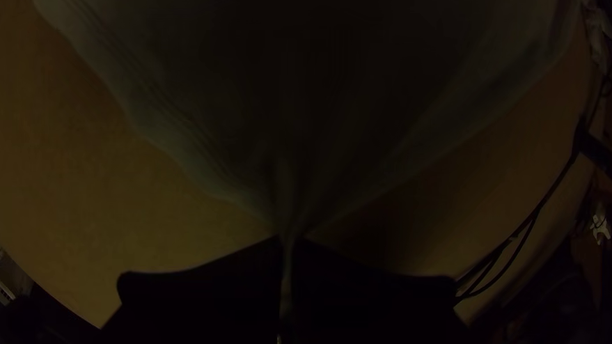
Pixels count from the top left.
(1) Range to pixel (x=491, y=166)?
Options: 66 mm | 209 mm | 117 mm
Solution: 117 mm
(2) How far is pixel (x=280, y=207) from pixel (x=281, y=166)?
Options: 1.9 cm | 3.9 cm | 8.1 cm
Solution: 1.9 cm
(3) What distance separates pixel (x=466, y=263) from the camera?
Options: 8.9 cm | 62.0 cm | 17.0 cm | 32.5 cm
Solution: 17.0 cm
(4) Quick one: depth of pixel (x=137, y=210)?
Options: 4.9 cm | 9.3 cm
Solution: 9.3 cm
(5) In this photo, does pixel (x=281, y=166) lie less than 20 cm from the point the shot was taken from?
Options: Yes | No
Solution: Yes
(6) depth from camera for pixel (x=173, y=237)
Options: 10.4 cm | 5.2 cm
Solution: 10.4 cm
